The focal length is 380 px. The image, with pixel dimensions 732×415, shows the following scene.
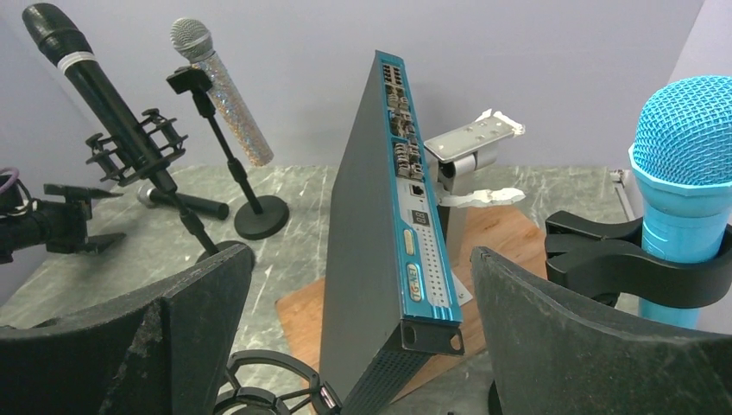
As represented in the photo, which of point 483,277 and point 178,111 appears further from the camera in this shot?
point 178,111

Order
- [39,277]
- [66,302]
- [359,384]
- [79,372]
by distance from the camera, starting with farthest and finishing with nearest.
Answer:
[39,277] > [66,302] > [359,384] > [79,372]

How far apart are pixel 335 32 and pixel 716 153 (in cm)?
58.8

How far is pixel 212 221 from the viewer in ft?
2.53

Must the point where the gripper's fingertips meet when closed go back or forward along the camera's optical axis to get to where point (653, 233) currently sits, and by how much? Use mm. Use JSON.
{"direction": "forward", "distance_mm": 53}

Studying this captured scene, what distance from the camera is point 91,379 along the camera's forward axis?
67 mm

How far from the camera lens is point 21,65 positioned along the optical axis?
755mm

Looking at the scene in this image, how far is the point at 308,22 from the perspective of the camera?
62.8cm

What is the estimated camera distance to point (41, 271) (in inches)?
29.19

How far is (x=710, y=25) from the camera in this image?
1.615ft

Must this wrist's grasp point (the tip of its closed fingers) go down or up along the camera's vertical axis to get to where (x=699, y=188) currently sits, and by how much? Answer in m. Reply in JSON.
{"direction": "up", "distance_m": 0.026}

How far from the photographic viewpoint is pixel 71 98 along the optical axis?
849mm

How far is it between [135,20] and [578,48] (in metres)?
0.77

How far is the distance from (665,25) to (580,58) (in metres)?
0.11

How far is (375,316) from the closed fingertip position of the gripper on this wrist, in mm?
162

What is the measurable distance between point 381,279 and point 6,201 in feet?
2.12

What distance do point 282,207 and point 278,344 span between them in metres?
0.28

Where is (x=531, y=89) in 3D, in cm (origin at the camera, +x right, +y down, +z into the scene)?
(27.1, -19.8, 63.7)

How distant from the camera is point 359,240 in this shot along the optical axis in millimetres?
404

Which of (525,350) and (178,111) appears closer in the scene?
(525,350)

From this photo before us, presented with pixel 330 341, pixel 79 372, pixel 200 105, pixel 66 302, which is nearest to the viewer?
pixel 79 372

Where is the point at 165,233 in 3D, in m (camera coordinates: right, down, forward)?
(-0.427, 0.056, 0.766)

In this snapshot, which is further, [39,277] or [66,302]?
[39,277]

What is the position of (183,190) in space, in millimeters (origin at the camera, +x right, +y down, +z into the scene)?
(-435, -35, 857)

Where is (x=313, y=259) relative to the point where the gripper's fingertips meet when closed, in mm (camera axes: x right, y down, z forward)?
(-98, 76, 511)

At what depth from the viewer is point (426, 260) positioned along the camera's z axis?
0.28 metres

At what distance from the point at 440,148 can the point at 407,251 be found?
152 millimetres
